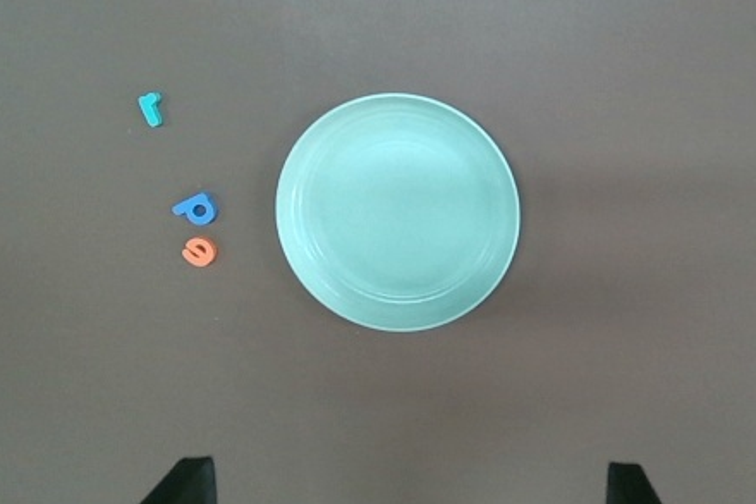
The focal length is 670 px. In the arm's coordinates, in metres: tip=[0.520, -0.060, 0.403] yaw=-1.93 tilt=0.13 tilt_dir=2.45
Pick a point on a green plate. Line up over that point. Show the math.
Green plate: pixel (397, 210)
Going straight down, the gripper lands at: (463, 194)
Error right in the image ≈ -0.056 m
Error up in the image ≈ -0.013 m
Image right, in the arm's axes = (cos(yaw), sin(yaw)) = (cos(-1.93), sin(-1.93)) = (-0.352, -0.936)
Image up, in the arm's axes = (-sin(yaw), cos(yaw)) = (0.936, -0.352)
Move = error right × image right + error up × image up = -0.056 × (-0.352, -0.936) + (-0.013) × (0.936, -0.352) = (0.008, 0.057) m
New position = tip + move = (0.520, -0.060) + (0.008, 0.057) = (0.528, -0.003) m
Distance to move = √(0.008² + 0.057²) = 0.058 m
Lined up before moving (within 0.02 m)? 0.058 ≥ 0.02, so no
